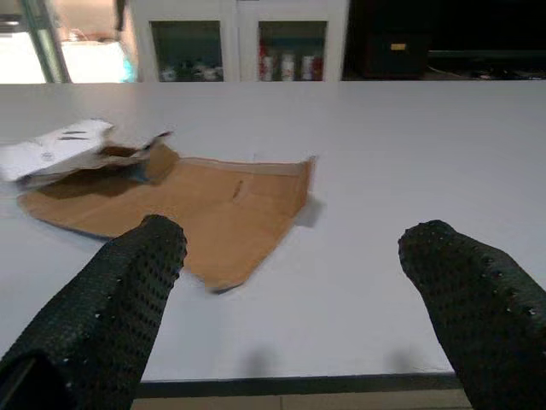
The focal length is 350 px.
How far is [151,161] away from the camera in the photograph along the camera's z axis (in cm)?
33.8

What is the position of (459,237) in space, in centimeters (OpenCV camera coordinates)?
(4.8, 0.9, 8.5)

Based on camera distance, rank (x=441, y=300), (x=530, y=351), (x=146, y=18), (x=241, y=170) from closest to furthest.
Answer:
(x=530, y=351) < (x=441, y=300) < (x=241, y=170) < (x=146, y=18)

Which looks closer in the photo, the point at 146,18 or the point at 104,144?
the point at 104,144

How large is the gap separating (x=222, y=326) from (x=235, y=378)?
0.106ft

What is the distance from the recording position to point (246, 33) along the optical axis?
1078mm

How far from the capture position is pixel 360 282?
225 millimetres

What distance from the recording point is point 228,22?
106.1 centimetres

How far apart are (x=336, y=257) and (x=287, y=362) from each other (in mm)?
90

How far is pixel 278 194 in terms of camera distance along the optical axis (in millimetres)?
303

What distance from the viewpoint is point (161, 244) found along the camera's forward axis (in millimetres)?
88

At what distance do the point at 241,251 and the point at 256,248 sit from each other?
12 millimetres

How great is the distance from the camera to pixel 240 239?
10.24 inches

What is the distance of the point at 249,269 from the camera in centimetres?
23.4

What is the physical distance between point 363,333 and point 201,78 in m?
1.13

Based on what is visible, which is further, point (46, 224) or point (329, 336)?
point (46, 224)

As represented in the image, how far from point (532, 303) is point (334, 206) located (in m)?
0.25

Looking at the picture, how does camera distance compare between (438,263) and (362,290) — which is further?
(362,290)

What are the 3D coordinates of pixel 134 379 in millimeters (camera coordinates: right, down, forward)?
(-28, 37, 70)

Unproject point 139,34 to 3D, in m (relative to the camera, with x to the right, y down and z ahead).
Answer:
(-0.406, -0.522, 1.065)

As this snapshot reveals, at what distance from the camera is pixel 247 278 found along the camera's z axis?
0.23m

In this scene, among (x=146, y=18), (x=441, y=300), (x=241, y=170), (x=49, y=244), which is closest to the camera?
(x=441, y=300)

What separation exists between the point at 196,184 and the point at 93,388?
286 mm
